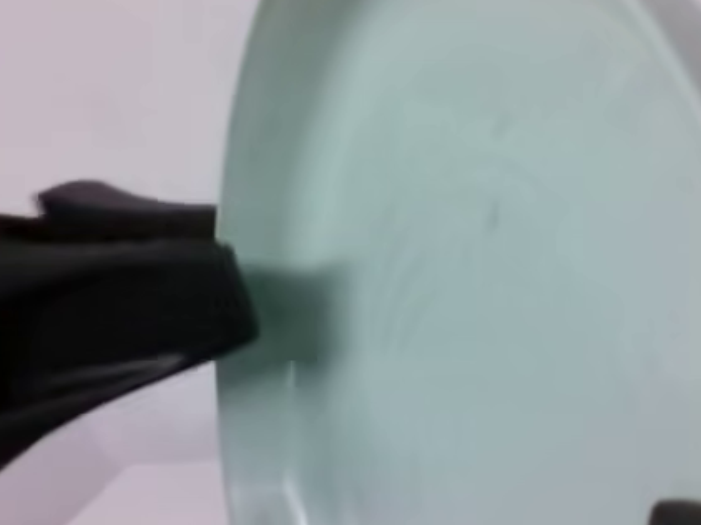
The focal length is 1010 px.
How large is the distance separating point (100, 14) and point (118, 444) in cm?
49.9

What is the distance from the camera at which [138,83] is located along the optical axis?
814 mm

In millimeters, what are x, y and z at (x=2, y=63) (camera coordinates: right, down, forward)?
(-295, -168, 873)

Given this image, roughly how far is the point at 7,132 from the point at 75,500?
42.0 cm

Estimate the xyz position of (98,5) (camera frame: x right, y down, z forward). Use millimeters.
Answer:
(-194, -198, 797)

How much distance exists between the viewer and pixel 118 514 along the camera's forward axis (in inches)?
42.61

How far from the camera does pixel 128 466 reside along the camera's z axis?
3.686ft

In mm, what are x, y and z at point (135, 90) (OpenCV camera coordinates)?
(-172, -137, 819)

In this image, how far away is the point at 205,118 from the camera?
2.623ft

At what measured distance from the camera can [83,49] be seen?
82.4cm

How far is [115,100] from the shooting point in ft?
2.735

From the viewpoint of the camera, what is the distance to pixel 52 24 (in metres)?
0.827

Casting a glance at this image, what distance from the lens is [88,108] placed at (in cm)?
85.1

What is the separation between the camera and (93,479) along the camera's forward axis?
1.110 metres
